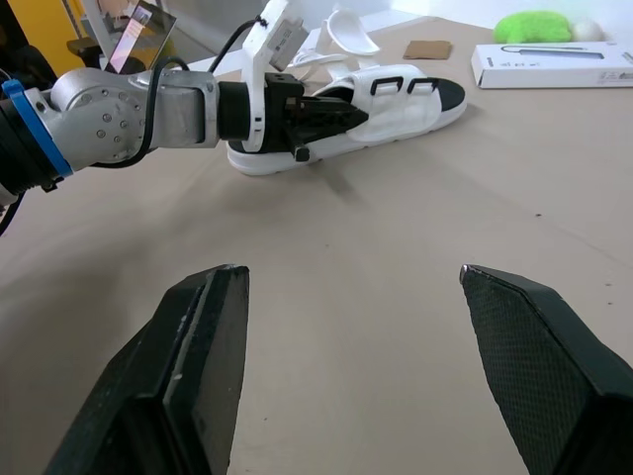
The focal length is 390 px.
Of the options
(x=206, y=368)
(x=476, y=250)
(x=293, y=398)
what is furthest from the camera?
(x=476, y=250)

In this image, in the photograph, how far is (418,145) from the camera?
14.81 inches

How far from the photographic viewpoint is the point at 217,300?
73 millimetres

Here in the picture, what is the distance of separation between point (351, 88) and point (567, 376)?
0.33 meters

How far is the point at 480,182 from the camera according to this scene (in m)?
0.32

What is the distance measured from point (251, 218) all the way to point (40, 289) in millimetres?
158

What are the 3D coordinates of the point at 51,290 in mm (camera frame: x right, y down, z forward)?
(-185, 38, 274)

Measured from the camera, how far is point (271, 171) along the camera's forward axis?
36.0cm

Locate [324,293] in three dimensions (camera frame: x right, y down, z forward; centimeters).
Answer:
(0.6, 3.5, 24.3)

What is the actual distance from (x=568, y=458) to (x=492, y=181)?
11.45 inches

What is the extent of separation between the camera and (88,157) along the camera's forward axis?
0.908ft

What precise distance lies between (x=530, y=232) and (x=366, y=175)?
0.14 metres

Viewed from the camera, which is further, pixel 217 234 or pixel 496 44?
pixel 496 44

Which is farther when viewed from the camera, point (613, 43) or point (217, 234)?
point (613, 43)

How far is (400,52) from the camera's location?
0.62 metres

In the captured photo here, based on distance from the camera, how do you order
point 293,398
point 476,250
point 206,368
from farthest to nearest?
point 476,250 > point 293,398 > point 206,368

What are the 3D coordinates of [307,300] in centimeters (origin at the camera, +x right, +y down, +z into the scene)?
(-0.5, 3.9, 24.0)

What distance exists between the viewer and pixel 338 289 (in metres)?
0.24

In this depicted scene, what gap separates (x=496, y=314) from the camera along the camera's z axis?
85mm

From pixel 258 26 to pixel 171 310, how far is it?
295 millimetres

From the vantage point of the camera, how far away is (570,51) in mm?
497

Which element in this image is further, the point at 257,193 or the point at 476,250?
the point at 257,193

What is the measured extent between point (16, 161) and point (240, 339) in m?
0.26
